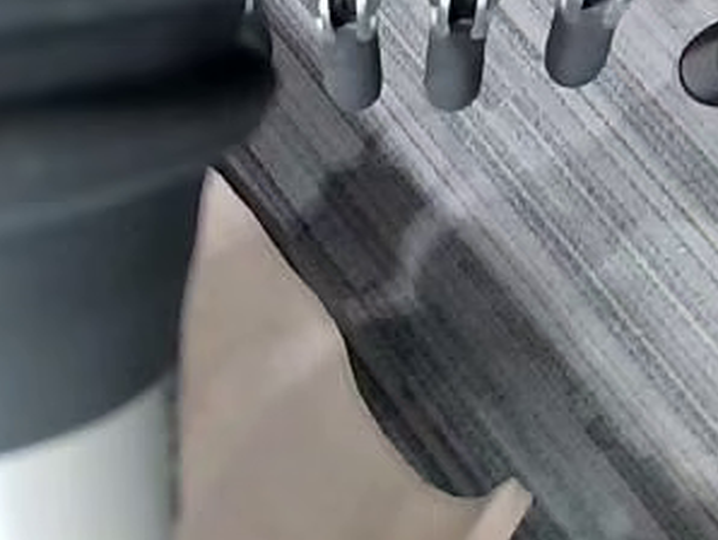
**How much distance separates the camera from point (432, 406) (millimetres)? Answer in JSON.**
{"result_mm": 636}

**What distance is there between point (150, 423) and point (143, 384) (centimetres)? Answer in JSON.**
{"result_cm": 0.6}

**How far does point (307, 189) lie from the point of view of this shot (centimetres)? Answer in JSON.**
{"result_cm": 63.2}

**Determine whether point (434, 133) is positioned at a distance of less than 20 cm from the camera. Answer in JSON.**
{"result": false}

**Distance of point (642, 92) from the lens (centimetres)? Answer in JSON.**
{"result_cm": 55.4}

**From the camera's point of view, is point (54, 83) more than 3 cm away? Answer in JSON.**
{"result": true}

